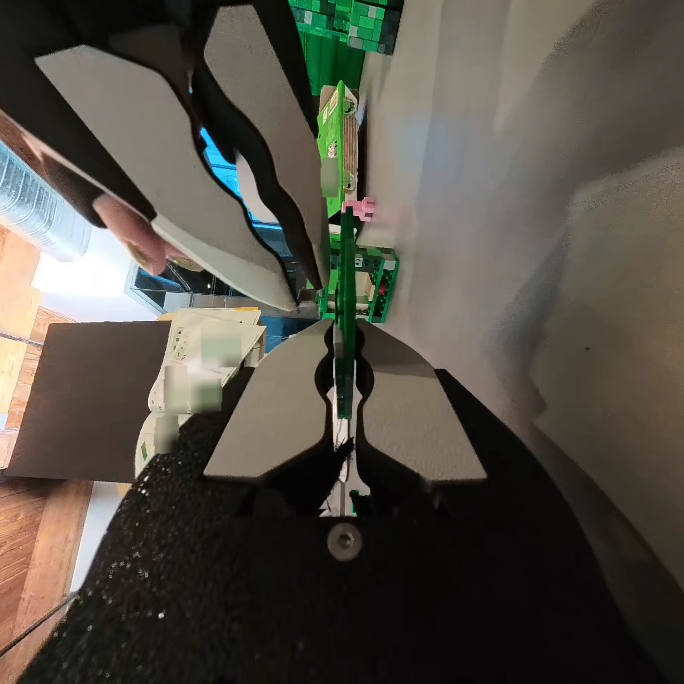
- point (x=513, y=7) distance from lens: 11.9 cm
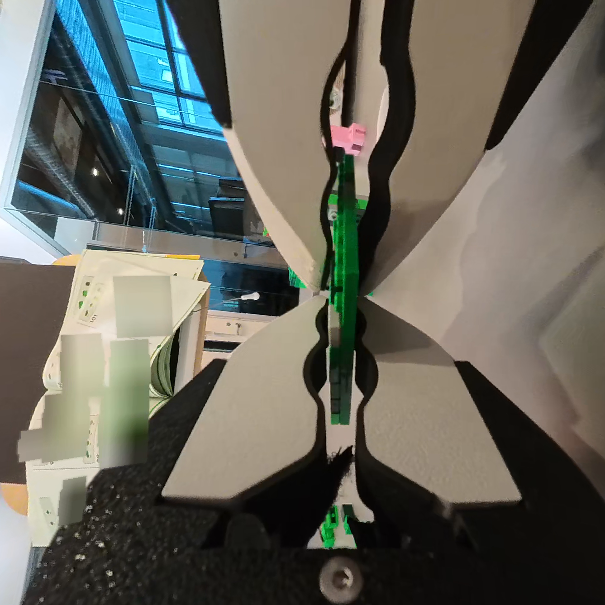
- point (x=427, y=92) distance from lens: 8.3 cm
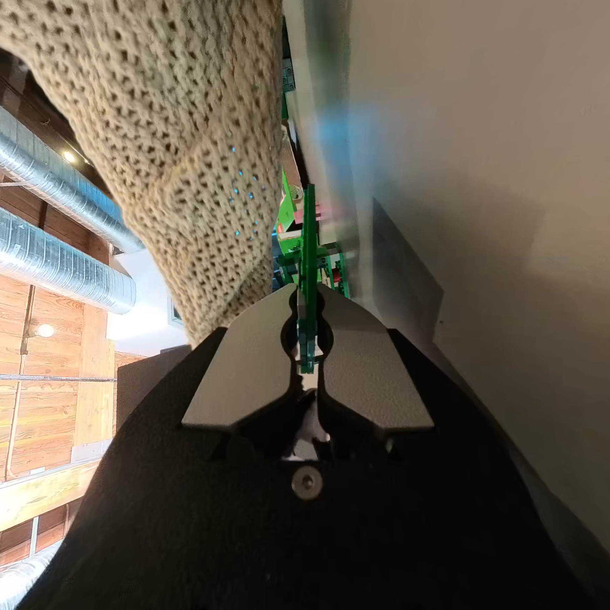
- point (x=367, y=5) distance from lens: 8.6 cm
